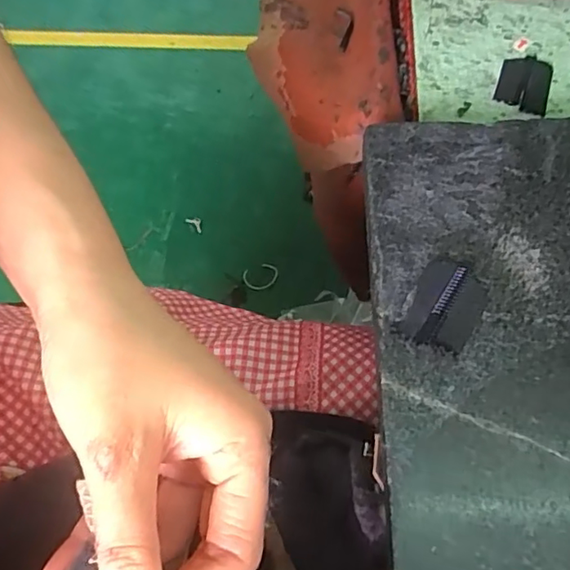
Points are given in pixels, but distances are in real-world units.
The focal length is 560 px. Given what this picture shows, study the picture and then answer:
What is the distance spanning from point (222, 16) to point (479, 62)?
4.248 ft

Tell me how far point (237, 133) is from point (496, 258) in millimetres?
1108

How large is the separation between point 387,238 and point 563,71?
6.44 inches

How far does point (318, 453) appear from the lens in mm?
300

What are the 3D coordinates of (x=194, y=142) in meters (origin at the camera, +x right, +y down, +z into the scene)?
(-0.199, -0.319, 1.292)

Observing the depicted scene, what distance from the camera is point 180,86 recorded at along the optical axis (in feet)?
4.435

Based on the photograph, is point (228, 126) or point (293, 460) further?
point (228, 126)

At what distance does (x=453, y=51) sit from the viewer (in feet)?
1.061

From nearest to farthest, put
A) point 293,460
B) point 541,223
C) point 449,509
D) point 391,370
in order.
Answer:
point 449,509
point 391,370
point 541,223
point 293,460

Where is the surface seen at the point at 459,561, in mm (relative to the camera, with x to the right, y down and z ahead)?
(58, 92, 182)

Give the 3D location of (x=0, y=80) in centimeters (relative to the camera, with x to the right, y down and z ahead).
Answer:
(-11.4, -8.3, 23.9)

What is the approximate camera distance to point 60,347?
0.604 feet

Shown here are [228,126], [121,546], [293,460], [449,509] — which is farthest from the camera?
[228,126]

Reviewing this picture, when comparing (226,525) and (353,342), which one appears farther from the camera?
(353,342)

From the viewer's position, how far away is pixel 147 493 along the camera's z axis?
17.6cm

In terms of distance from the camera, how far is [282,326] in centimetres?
35.8

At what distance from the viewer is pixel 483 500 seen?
19.0 cm

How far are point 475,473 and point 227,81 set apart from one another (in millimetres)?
1271

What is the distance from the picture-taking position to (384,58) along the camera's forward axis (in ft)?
1.066

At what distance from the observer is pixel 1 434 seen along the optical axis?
1.074 ft

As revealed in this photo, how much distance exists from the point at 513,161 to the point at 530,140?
1.5 centimetres

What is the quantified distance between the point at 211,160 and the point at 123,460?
1153 millimetres

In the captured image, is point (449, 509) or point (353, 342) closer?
point (449, 509)
